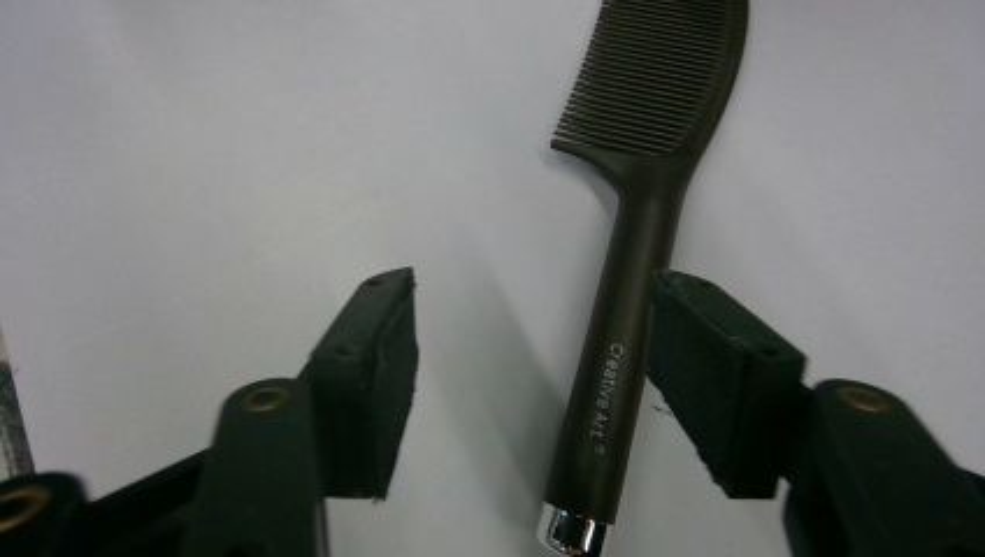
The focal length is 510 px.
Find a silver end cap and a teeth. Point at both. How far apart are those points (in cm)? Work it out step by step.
Silver end cap: pixel (572, 534), depth ~ 12.8 cm
Teeth: pixel (658, 56), depth ~ 17.3 cm
Offset across the image ~ 14.6 cm
Depth offset = 17.3 - 12.8 = 4.5 cm
Distance = sqrt(offset across the image**2 + depth offset**2) = sqrt(14.6**2 + 4.5**2) = 15.3 cm
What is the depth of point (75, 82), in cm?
18.3
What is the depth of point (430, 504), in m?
0.14
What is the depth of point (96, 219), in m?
0.17
